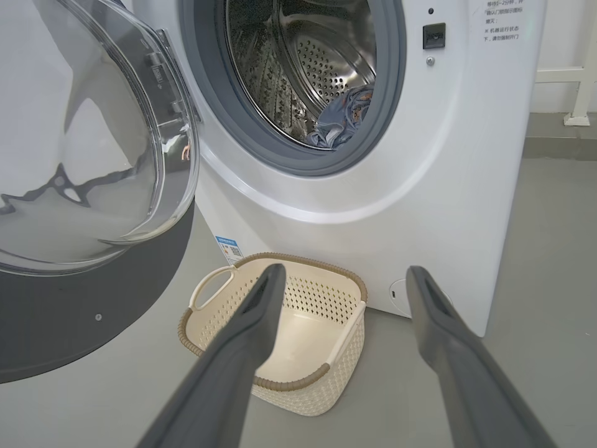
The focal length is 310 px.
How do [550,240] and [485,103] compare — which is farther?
[550,240]

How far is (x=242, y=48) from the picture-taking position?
547 mm

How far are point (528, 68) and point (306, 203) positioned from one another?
0.336 m

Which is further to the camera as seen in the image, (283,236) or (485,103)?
(283,236)

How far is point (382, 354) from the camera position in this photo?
0.482 m

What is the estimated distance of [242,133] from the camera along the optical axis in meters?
0.484

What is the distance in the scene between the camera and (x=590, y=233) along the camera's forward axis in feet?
1.866

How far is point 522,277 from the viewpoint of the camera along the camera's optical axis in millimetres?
524

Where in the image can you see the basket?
[287, 381]

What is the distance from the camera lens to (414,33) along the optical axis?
275 millimetres

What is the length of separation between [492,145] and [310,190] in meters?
0.264

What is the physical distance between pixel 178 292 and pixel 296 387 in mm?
498

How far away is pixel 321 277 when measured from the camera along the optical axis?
525 mm

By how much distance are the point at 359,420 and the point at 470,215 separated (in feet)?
1.044

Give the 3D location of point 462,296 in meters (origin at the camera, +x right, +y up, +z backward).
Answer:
(0.234, -0.104, -0.406)

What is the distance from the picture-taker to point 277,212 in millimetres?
522

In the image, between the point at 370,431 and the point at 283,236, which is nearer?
the point at 370,431

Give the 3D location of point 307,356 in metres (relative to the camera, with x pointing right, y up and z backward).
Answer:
(0.017, -0.231, -0.528)
